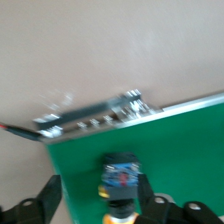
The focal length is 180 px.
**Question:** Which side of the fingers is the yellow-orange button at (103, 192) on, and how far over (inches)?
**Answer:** 0.1 right

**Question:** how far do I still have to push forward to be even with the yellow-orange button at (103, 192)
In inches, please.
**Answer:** 0.6

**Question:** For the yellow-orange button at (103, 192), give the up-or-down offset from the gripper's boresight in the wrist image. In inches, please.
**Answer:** 0.7 down

